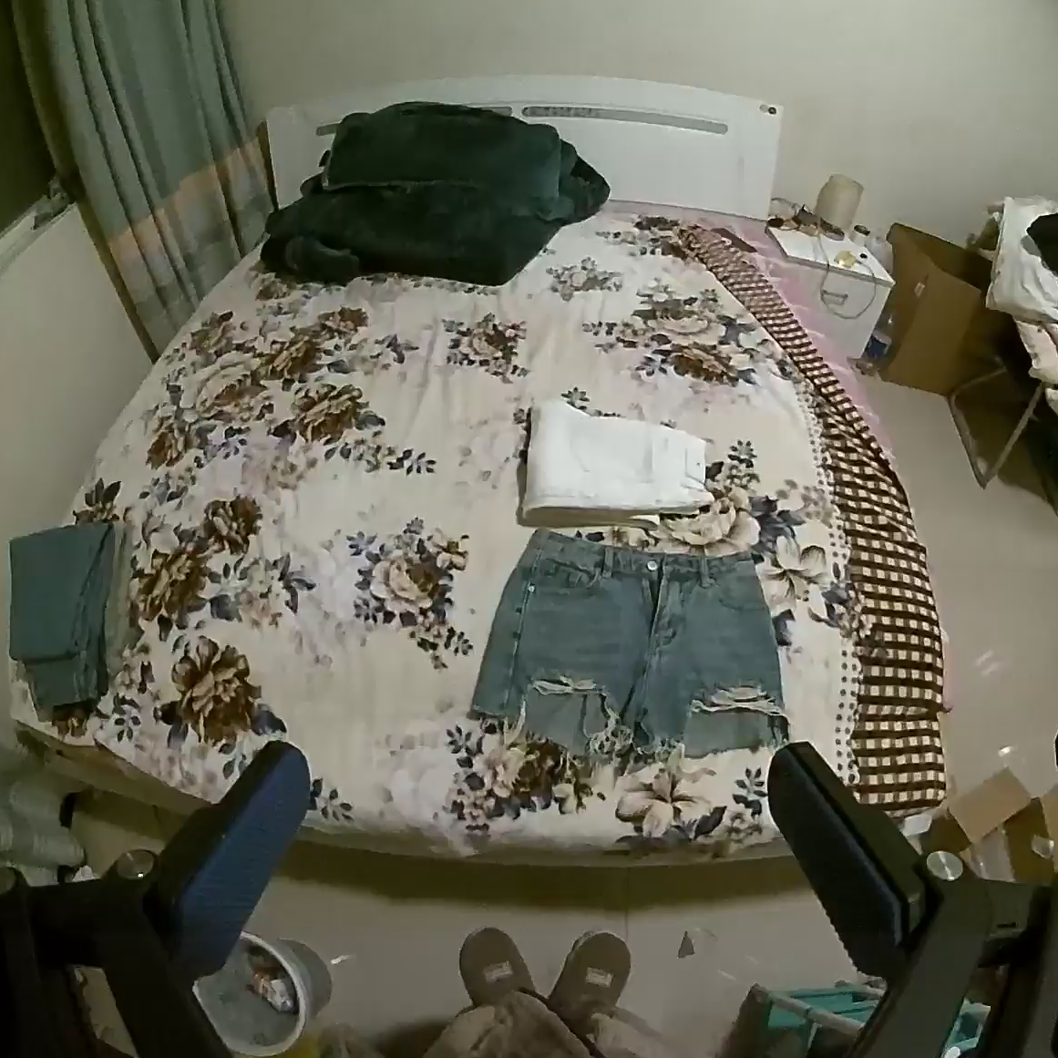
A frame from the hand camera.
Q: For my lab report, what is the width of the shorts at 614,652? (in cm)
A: roughly 47.2 cm
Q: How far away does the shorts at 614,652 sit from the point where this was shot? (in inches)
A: roughly 33.9 in
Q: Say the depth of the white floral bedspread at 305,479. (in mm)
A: roughly 1038 mm
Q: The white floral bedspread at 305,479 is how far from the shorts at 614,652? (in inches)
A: roughly 26.9 in
